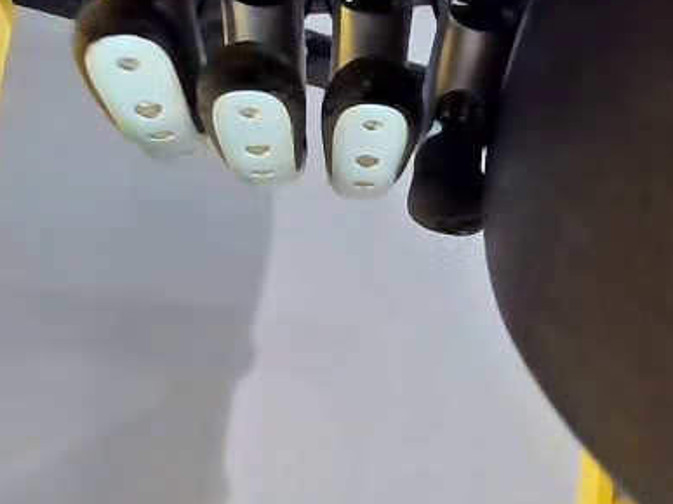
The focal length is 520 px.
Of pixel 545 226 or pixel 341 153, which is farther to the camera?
pixel 341 153

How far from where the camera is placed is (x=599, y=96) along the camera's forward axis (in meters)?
0.06

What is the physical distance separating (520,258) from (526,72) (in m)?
0.03

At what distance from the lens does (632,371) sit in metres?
0.06

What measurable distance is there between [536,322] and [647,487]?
25 millimetres

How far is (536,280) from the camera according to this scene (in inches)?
2.97

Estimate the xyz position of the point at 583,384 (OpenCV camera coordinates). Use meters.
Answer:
(0.035, 0.019, 0.073)

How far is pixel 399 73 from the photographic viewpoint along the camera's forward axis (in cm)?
8.8

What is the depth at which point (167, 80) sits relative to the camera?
92mm

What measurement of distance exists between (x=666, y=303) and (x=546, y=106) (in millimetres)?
28

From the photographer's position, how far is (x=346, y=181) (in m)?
0.11

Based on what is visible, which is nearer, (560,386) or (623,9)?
(623,9)

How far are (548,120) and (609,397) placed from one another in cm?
3.7

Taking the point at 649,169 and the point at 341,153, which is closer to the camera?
the point at 649,169

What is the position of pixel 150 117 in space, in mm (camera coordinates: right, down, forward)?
(-35, -26, 101)

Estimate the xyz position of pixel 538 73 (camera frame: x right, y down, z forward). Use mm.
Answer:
(27, -24, 67)

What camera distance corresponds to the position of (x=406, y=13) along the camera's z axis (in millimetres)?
85

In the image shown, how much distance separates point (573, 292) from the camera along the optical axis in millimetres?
69

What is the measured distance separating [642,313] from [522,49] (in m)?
0.04

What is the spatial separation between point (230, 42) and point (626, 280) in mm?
77

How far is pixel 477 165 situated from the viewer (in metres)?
0.09
